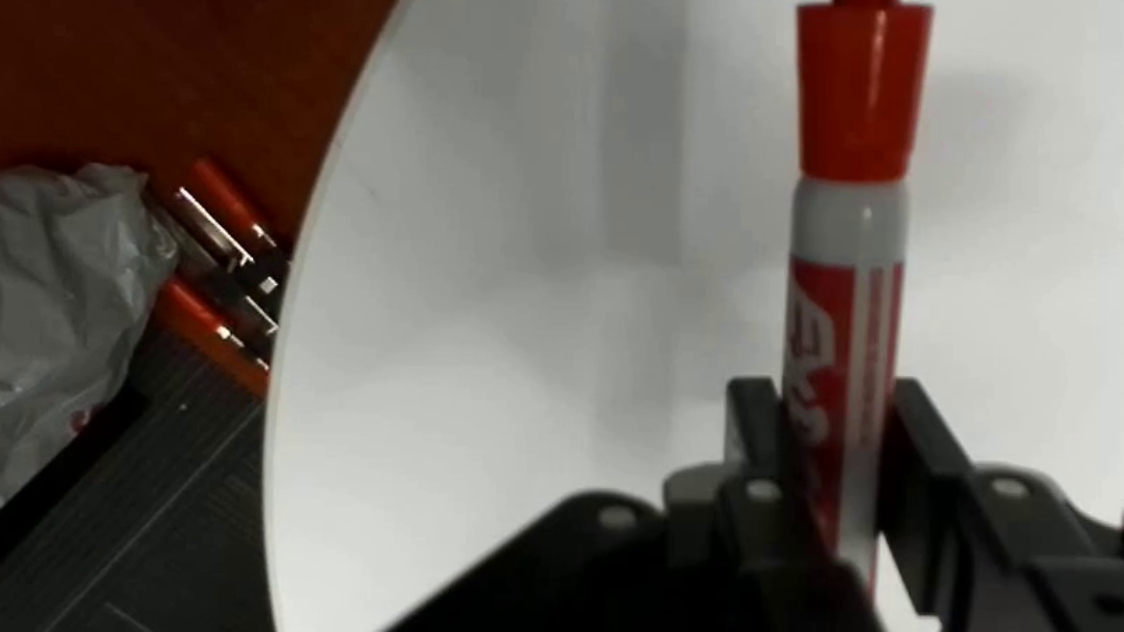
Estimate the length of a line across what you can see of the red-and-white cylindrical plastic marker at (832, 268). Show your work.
True size ~ 1.6 cm
Opposite edges: (790, 264), (902, 276)
Size in the image = sqrt((902 - 790)**2 + (276 - 264)**2) = 113 px
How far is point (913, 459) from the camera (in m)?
0.14
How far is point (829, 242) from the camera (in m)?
0.14
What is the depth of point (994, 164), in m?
0.24
